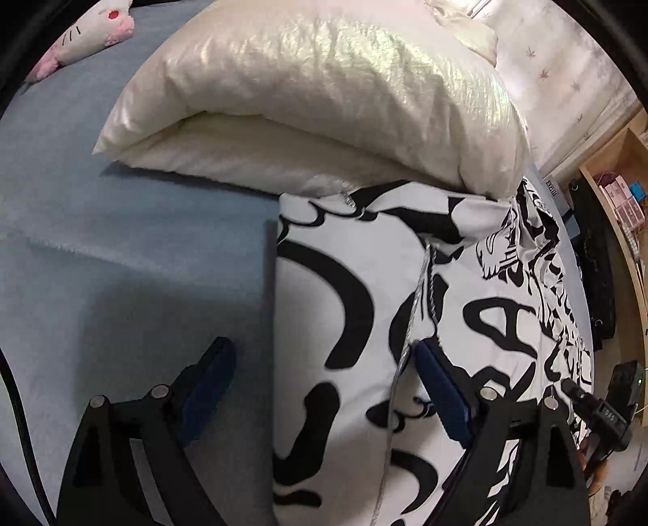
Distance of the spot at x=307, y=101 relative to the blue bed sheet at x=121, y=251?
=> 10.1 centimeters
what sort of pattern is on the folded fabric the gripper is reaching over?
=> it has bold black lettering and squiggly shapes on a white background.
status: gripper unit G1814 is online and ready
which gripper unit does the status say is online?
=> G1814
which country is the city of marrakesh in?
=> marrakesh is in morocco.
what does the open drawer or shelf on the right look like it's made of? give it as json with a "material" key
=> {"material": "wood"}
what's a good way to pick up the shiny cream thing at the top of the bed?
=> grip a fold and lift gently
